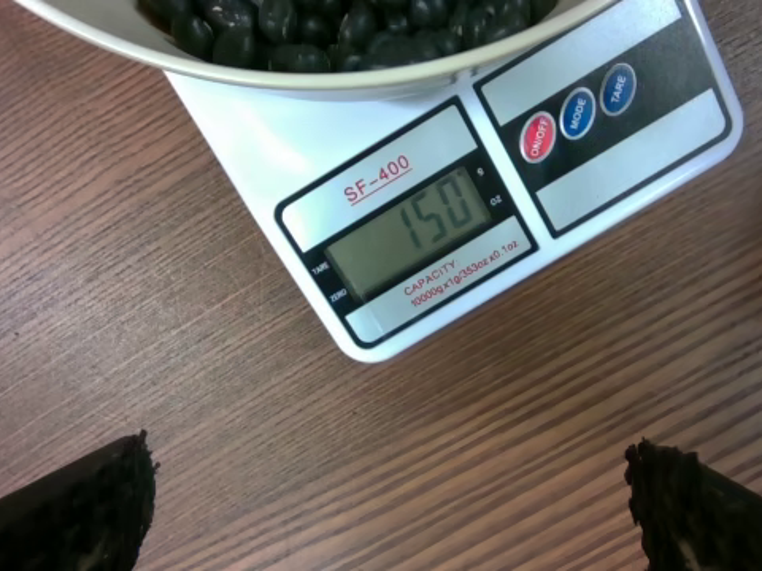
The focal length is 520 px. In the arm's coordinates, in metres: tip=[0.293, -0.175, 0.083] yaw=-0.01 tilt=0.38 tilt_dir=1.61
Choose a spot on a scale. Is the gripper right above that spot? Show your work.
Scale: pixel (592, 143)
Spot straight below the gripper: (407, 358)
Offset right in the image ≈ 0.058 m
Offset up in the image ≈ 0.074 m
Image right, in the arm's axes = (cos(yaw), sin(yaw)) = (cos(-0.01), sin(-0.01)) = (1.000, -0.010)
Image up, in the arm's axes = (-sin(yaw), cos(yaw)) = (0.010, 1.000)
Move = offset right · image right + offset up · image up = 0.058 · (1.000, -0.010) + 0.074 · (0.010, 1.000) = (0.059, 0.073) m
Goal = tip + move = (0.293, -0.175) + (0.059, 0.073) = (0.352, -0.102) m
Distance to move = √(0.059² + 0.073²) = 0.094 m
Lined up (within 0.02 m)? 0.094 ≥ 0.02, so no
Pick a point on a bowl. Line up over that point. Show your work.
Bowl: pixel (370, 80)
Spot straight below the gripper: (407, 358)
Offset right in the image ≈ -0.005 m
Offset up in the image ≈ 0.066 m
Image right, in the arm's axes = (cos(yaw), sin(yaw)) = (cos(-0.01), sin(-0.01)) = (1.000, -0.010)
Image up, in the arm's axes = (-sin(yaw), cos(yaw)) = (0.010, 1.000)
Move = offset right · image right + offset up · image up = -0.005 · (1.000, -0.010) + 0.066 · (0.010, 1.000) = (-0.004, 0.066) m
Goal = tip + move = (0.293, -0.175) + (-0.004, 0.066) = (0.289, -0.109) m
Distance to move = √((-0.004)² + 0.066²) = 0.066 m
Lined up already (within 0.02 m)? 0.066 ≥ 0.02, so no
